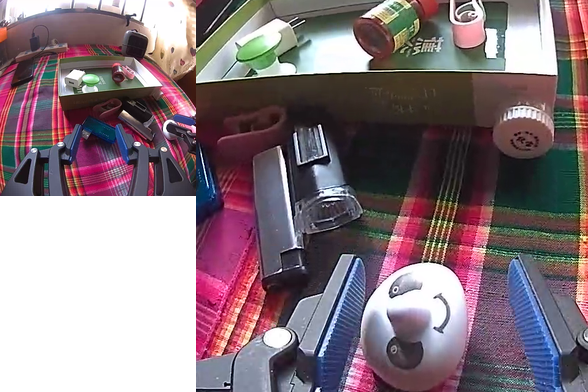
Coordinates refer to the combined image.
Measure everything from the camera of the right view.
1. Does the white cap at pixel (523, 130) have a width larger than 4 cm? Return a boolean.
False
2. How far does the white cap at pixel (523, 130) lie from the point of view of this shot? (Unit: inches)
6.2 in, roughly.
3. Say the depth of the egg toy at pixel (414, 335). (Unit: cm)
The camera is 10.6 cm from the egg toy at pixel (414, 335).
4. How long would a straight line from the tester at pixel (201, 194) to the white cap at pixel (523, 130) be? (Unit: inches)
About 6.5 in, straight-line.
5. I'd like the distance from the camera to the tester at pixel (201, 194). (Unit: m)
Somewhere near 0.173 m.
